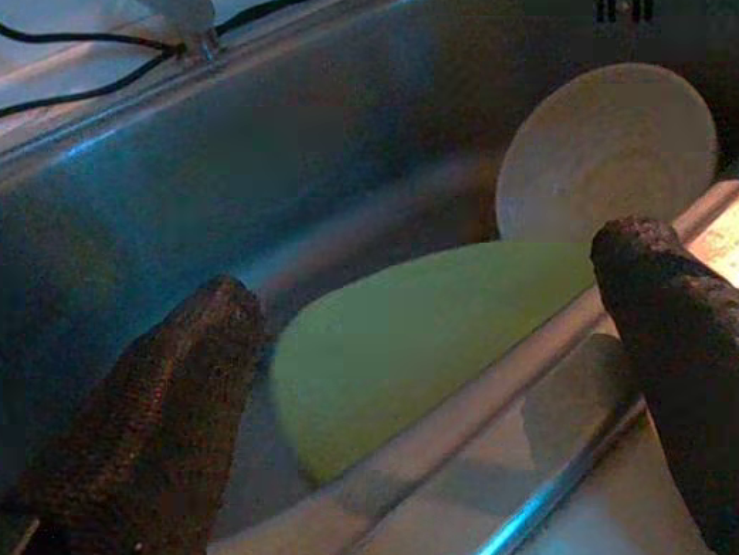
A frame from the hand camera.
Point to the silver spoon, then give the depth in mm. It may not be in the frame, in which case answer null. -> null
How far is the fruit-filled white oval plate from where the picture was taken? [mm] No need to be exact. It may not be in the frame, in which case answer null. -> null
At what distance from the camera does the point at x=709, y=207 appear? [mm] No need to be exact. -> I'd estimate 142 mm.
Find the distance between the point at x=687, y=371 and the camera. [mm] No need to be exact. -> It's roughly 72 mm from the lens.
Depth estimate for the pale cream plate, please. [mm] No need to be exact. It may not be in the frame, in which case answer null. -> Maybe 303 mm.
